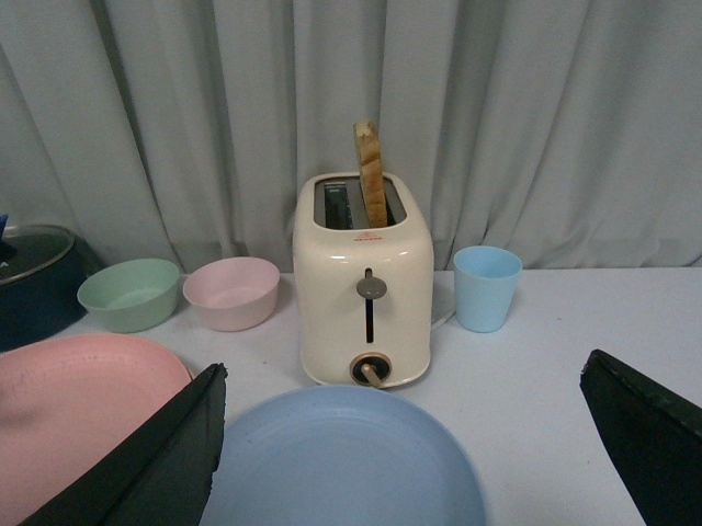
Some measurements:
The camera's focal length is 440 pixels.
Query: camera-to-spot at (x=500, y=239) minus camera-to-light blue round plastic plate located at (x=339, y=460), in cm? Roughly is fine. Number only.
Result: 23
